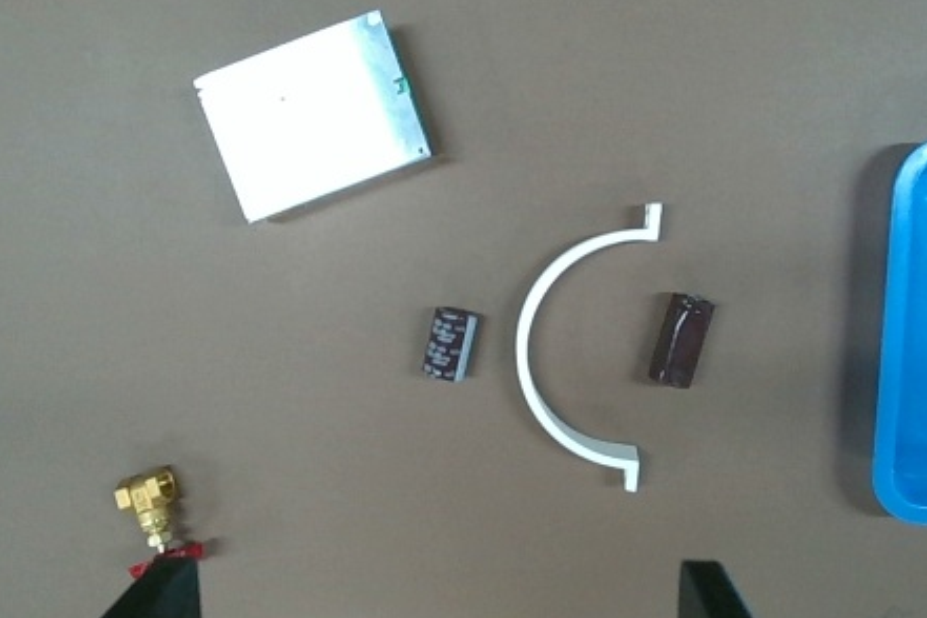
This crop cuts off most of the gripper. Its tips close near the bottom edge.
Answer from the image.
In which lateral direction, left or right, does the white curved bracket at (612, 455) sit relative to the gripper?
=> Right.
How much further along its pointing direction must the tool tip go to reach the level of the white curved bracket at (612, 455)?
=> 0.398 metres.
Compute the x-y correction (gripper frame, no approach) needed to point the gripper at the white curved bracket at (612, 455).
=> Right: 0.095 metres, then down: 0.083 metres.
